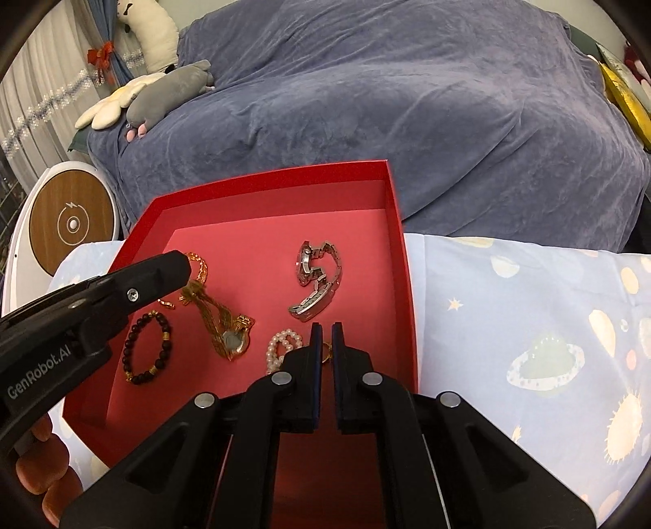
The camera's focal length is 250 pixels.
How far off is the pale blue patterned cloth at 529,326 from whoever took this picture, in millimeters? about 122 millimeters
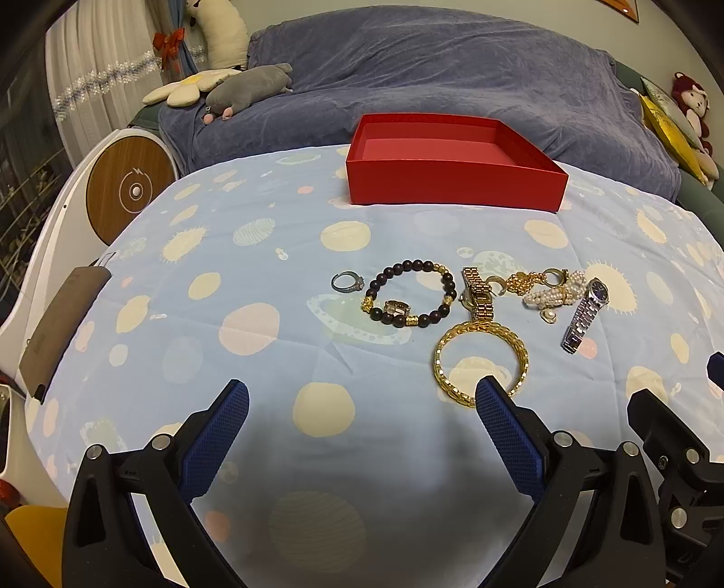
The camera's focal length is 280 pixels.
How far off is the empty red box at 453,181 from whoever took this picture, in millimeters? about 247 millimeters
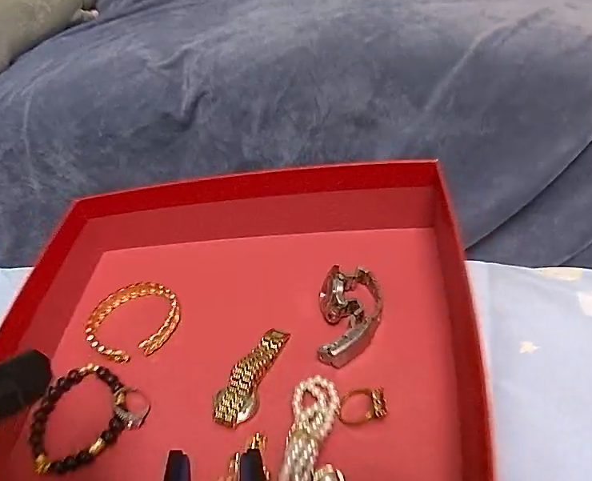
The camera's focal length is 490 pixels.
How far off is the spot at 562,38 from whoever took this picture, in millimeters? about 583 millimeters
